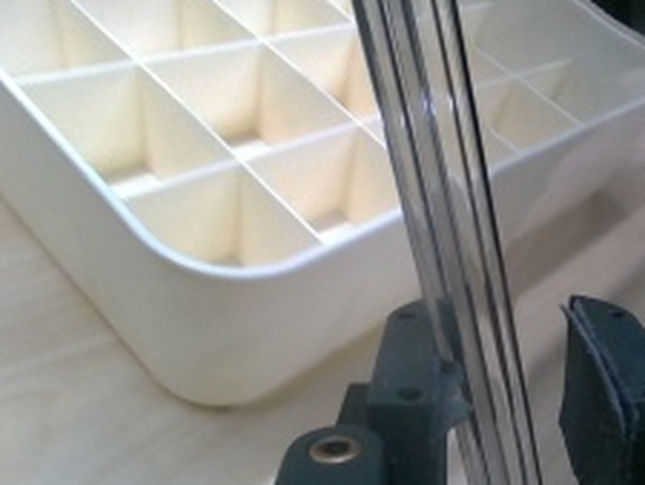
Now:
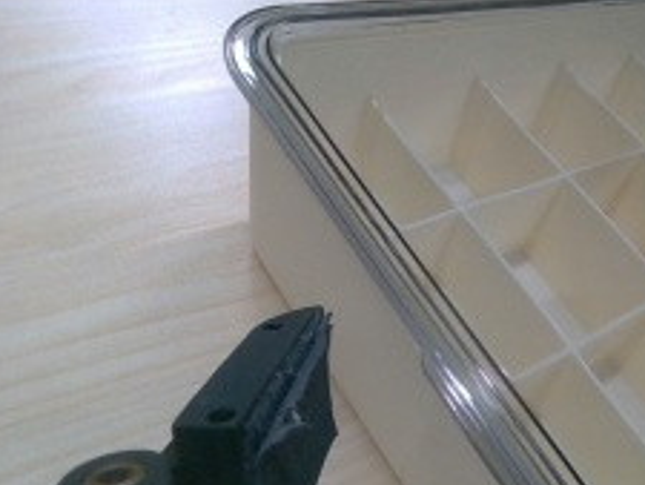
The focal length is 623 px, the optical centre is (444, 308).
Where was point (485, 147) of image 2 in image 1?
[202, 37]
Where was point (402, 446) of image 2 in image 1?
[78, 261]
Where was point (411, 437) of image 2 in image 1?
[76, 245]
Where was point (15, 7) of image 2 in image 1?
out of view
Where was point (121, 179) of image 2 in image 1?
out of view
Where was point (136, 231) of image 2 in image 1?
out of view
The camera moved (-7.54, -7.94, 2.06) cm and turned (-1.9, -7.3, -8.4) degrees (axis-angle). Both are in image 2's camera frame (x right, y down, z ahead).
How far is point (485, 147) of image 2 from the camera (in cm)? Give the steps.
In image 1: (202, 37)
Lens distortion: small
Corrected for the turn = (202, 37) rotated by (1.9, 7.3, 8.4) degrees = (328, -4)
Disparity in x = 328 - 485 = -157 px
Pixels from centre = 328 - 444 = -116 px
Depth = (focal length * move right - pixels from centre * move ahead) / disparity = (623 * (-7.54) - (-116) * 2.06) / (-157) = (-4697.42 - (-238.96)) / (-157) = -4458.46 / (-157) = 28.4 cm
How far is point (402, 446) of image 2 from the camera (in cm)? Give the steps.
In image 1: (78, 261)
Lens distortion: small
Corrected for the turn = (78, 261) rotated by (1.9, 7.3, 8.4) degrees = (188, 199)
Disparity in y = 199 - 446 = -247 px
Pixels from centre = 199 - 308 = -109 px
Depth = (focal length * move down - pixels from centre * move ahead) / disparity = (623 * (-7.94) - (-109) * 2.06) / (-247) = (-4946.62 - (-224.54)) / (-247) = -4722.08 / (-247) = 19.1 cm
